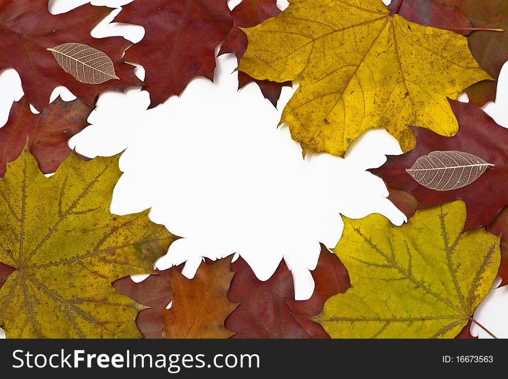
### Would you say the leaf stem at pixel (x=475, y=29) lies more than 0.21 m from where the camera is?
yes

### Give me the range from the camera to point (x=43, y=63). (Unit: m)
The camera is 0.438 m from point (x=43, y=63).

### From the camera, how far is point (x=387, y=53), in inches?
Roughly 16.6 in.

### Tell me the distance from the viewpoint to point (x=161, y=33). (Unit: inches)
17.1 in.

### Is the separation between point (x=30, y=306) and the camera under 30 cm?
no

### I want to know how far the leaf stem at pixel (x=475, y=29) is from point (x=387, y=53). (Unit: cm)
It comes to 5.7 cm.

